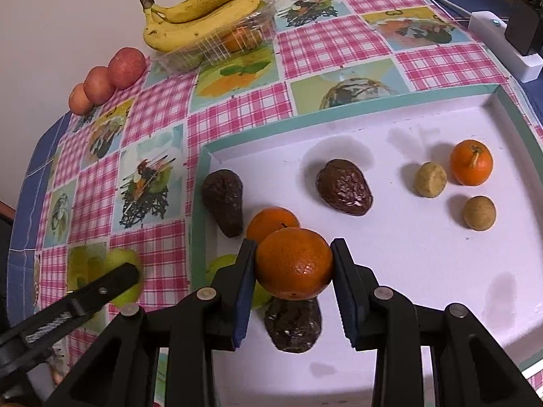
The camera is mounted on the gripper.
Question: After mirroring the image left-to-right, which would appear higher, the small dull yellow-brown fruit located at column 430, row 177 or the orange located at column 293, row 259?
Answer: The small dull yellow-brown fruit.

Question: To push the small dull yellow-brown fruit located at column 430, row 177 closer to the orange located at column 293, row 259, which way in the camera image should the gripper shove it, right or left?
Answer: Left.

Question: With the camera turned upside down around its lens axis, which side of the orange located at column 293, row 259 would the small dull yellow-brown fruit located at column 430, row 177 be on, left or right?
Answer: Left.

Question: Assuming identical actual sizes, which would cover fewer pixels: the small dull yellow-brown fruit located at column 430, row 177 or the orange located at column 293, row 259?
Answer: The small dull yellow-brown fruit.

